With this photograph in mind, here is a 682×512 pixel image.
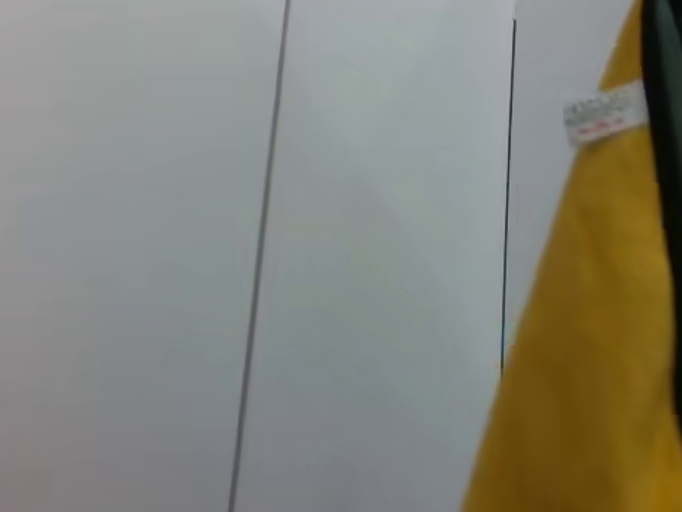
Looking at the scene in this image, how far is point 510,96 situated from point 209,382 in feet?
1.800

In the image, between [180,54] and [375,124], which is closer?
[180,54]

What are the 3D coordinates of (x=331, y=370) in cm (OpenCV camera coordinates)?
(-0.7, 9.0, 69.0)

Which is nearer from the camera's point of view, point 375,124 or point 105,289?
point 105,289

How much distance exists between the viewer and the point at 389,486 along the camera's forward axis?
0.729m

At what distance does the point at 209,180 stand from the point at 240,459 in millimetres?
196

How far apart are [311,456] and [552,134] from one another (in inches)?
18.67

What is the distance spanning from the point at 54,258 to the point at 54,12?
5.87 inches

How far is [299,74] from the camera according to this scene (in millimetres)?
705

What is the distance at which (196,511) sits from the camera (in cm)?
58.2

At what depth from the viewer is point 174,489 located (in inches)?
22.76

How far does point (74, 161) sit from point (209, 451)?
21.3 cm

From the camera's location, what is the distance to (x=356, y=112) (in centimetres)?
76.0

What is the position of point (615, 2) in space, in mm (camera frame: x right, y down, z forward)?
(296, -274, 967)

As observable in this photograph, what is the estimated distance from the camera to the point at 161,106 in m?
0.589

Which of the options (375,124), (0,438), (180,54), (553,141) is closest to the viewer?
(0,438)

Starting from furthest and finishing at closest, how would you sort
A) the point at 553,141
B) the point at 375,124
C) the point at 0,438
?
the point at 553,141 > the point at 375,124 > the point at 0,438

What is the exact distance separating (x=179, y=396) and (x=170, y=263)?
0.089 m

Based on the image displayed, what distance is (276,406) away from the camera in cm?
64.2

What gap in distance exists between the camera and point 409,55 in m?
0.839

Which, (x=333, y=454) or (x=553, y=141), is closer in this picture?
(x=333, y=454)

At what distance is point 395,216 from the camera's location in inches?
30.88

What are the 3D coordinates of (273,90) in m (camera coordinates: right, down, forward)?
(-0.052, -0.127, 0.679)
